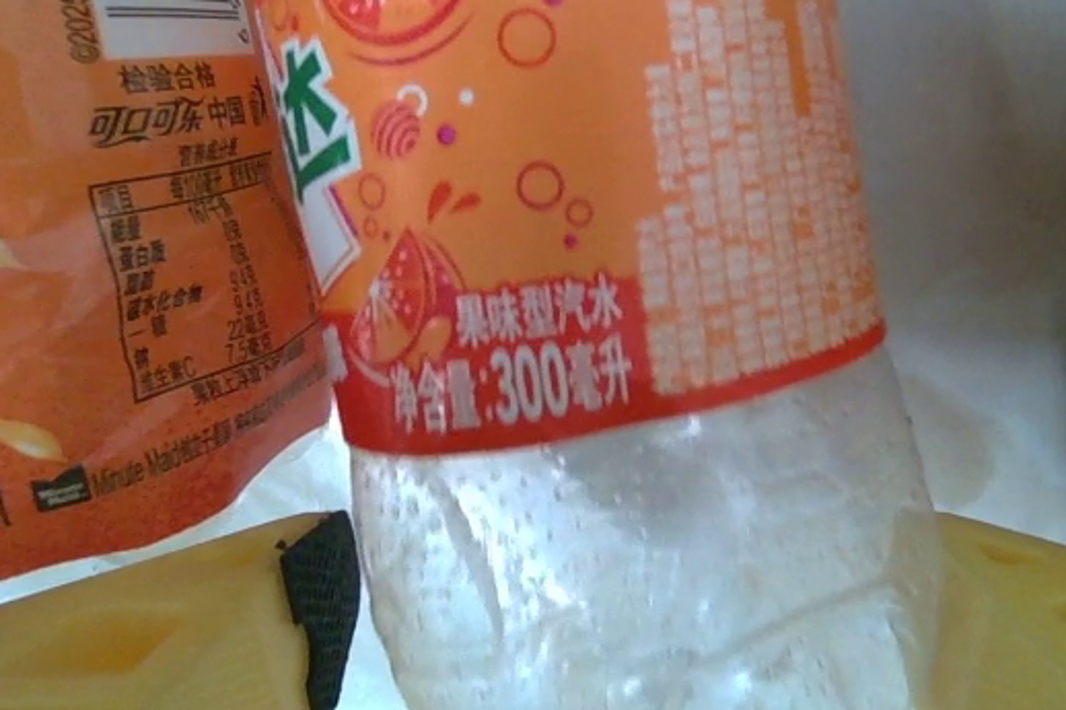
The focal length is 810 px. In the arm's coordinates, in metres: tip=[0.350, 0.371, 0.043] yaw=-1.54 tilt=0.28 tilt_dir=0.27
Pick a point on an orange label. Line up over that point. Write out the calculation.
Orange label: at (577, 157)
Going straight down, the gripper lands at: (623, 553)
Gap right in the picture: about -0.002 m
Gap up in the picture: about 0.047 m
Picture right, in the arm's axes = (cos(yaw), sin(yaw)) = (cos(-1.54), sin(-1.54)) = (0.031, -1.000)
Picture up, in the arm's axes = (-sin(yaw), cos(yaw)) = (1.000, 0.031)
Move = gap right * picture right + gap up * picture up = -0.002 * (0.031, -1.000) + 0.047 * (1.000, 0.031) = (0.047, 0.003) m
New position = tip + move = (0.350, 0.371) + (0.047, 0.003) = (0.397, 0.374) m
Length of the move = sqrt(0.047^2 + 0.003^2) = 0.047 m
Lined up to begin with (within 0.02 m)? 0.047 >= 0.02, so no
